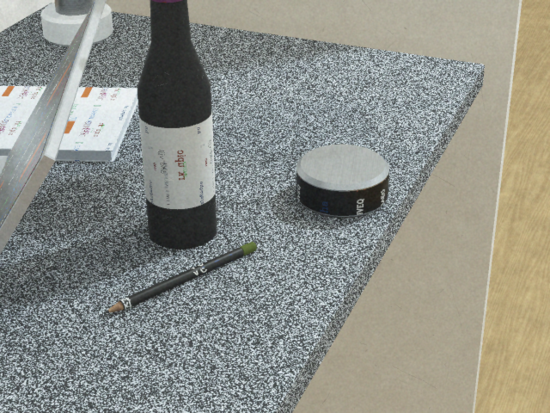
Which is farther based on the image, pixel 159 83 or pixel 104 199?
pixel 104 199

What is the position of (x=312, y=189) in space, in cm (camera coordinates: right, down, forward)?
(3.3, -1.5, 93.1)

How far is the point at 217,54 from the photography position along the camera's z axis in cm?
127.1

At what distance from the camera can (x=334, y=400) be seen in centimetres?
178.1

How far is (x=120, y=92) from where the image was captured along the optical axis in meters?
1.146

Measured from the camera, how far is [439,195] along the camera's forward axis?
151.2 centimetres

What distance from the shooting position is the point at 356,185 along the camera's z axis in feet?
3.020

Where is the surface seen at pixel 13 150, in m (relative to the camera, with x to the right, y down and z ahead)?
(-0.244, -0.052, 0.976)

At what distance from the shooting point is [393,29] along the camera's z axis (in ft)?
4.648

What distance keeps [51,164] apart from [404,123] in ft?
1.693

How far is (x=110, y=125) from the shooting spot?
1076mm

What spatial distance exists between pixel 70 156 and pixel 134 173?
2.81 inches

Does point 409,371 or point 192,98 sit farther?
point 409,371

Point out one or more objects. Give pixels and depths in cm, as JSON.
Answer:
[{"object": "can", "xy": [342, 181], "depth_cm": 92.5}]

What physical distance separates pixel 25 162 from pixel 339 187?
281 mm

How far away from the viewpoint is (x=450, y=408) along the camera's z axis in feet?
5.551

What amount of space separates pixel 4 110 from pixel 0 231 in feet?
1.443
